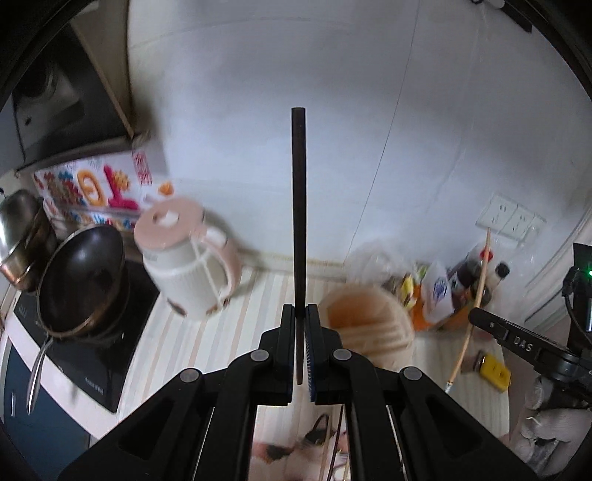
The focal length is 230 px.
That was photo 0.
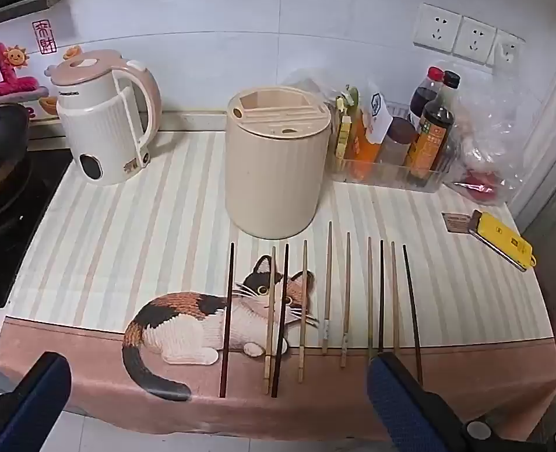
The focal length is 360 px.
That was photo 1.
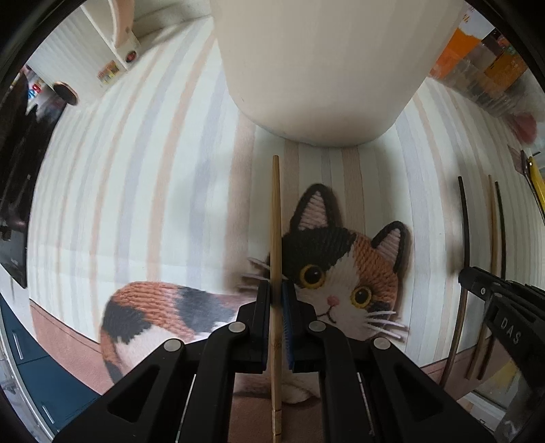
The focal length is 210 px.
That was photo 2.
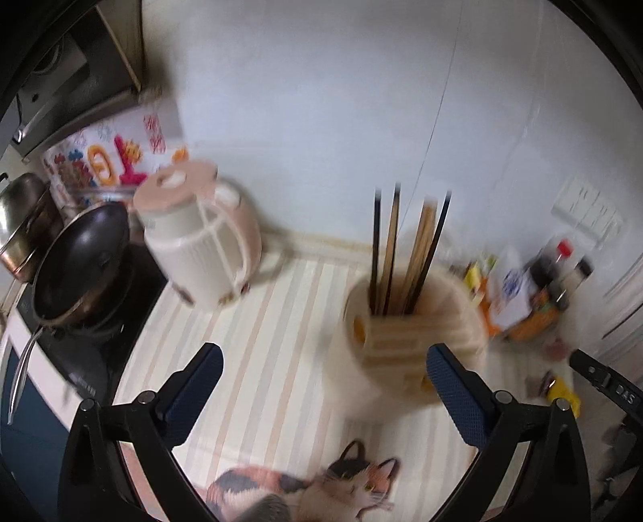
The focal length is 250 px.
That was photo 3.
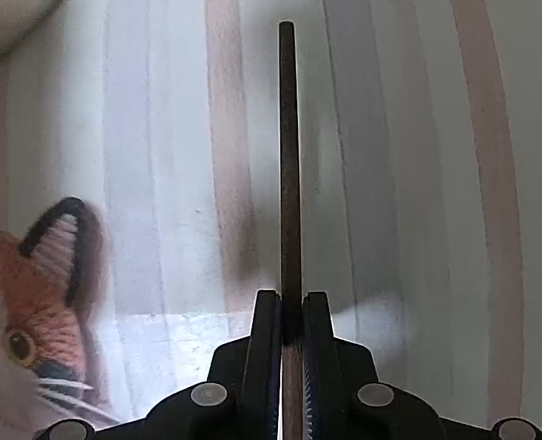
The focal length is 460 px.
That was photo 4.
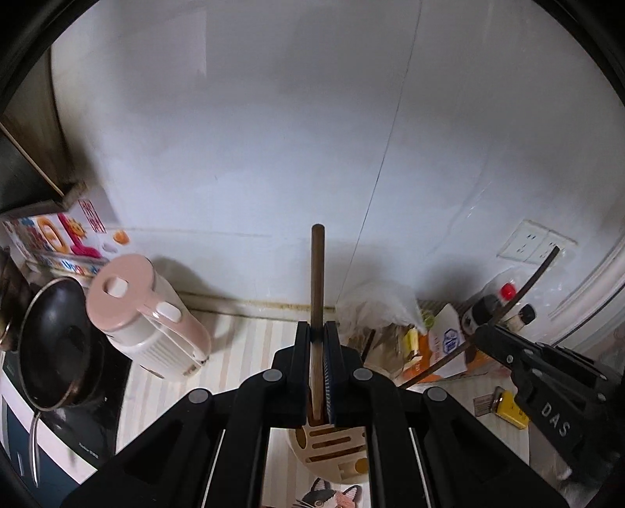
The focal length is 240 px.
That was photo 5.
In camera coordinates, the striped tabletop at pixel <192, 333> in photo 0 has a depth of 439 mm.
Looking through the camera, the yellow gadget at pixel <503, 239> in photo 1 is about 625 mm away.
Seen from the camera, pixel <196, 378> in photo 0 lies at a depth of 61 mm.
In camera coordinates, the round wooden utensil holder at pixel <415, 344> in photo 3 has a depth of 207 mm.
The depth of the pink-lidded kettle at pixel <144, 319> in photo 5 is 235 mm.
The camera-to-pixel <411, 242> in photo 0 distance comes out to 464 mm.
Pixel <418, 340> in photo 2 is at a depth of 151 mm.
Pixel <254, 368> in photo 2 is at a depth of 63 mm.
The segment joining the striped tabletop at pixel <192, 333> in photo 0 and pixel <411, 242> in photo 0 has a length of 528 mm.
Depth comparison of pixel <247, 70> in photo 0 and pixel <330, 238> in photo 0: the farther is pixel <330, 238> in photo 0.
